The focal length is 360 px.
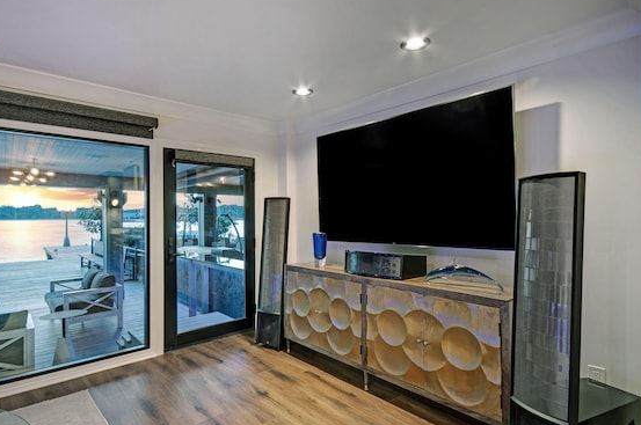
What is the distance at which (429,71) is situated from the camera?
273cm

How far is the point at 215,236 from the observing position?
3900 millimetres

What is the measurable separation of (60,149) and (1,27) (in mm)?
1154

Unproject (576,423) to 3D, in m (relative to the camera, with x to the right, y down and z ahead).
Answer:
(1.14, 0.94, 1.63)

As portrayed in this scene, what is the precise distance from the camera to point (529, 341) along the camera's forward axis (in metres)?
1.84

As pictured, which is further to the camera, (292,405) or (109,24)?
(292,405)

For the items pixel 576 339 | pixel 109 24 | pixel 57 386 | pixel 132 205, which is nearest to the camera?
pixel 576 339

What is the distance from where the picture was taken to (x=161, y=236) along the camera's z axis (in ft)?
11.3

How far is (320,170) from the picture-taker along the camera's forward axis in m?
3.51

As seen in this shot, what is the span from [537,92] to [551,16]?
0.47 meters

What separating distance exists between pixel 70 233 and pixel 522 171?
3.51 meters

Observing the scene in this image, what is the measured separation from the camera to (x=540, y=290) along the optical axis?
1.80 meters

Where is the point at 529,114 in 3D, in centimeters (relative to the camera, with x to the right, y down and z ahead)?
(136, -64, 237)

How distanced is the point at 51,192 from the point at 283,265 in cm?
205

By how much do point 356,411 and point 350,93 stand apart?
2512 millimetres

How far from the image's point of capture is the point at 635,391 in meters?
1.95

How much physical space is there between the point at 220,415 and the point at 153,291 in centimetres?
146

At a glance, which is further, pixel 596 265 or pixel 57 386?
pixel 57 386

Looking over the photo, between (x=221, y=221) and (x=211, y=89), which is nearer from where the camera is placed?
(x=211, y=89)

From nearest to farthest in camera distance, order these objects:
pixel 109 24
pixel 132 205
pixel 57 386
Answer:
pixel 109 24 → pixel 57 386 → pixel 132 205

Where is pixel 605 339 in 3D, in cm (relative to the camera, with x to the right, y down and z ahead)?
(161, 72, 206)

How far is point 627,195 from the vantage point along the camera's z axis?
199cm

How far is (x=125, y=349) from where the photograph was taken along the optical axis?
329 centimetres
